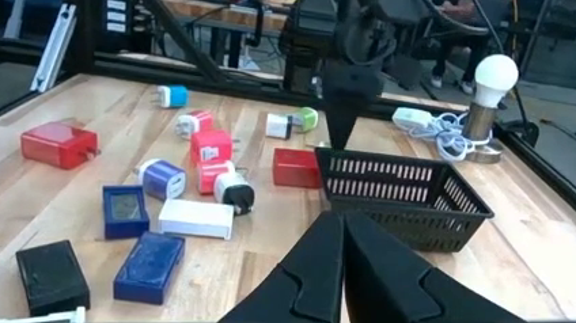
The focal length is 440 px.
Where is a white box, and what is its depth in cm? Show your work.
Pixel: (189, 217)
Edges: (159, 214), (231, 222)
Apparent size = sqrt((231 - 159)^2 + (222 - 214)^2) = 72 px
Physical size: about 6.1 cm
Depth = focal length * physical size / apparent size = 440 * 6.1 / 72 = 37.3 cm
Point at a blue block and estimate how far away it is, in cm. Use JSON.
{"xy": [143, 276], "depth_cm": 30.6}
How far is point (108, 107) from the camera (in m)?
0.61
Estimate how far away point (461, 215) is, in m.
0.40
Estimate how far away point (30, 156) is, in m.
0.45
